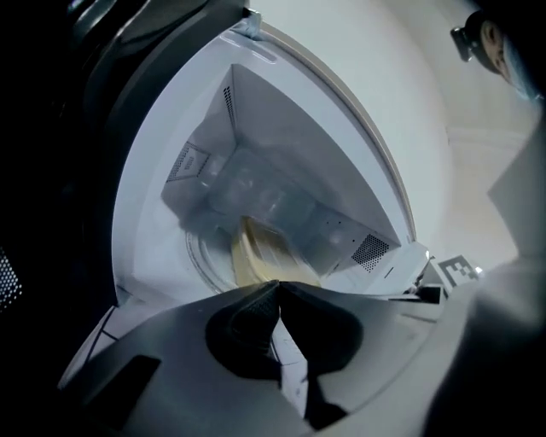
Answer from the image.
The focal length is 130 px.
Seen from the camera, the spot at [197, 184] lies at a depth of 24.2 cm.
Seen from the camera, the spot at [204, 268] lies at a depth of 13.3 cm.
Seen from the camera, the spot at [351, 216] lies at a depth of 23.9 cm.
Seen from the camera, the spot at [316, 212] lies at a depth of 37.1 cm.
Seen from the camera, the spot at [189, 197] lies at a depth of 21.2 cm.
